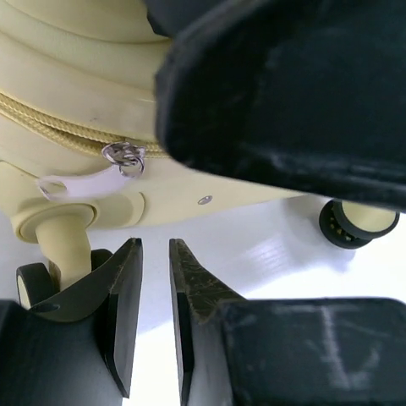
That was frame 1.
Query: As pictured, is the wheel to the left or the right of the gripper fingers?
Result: right
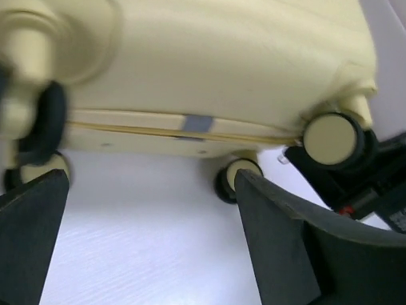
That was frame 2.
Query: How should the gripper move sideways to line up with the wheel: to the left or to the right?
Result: right
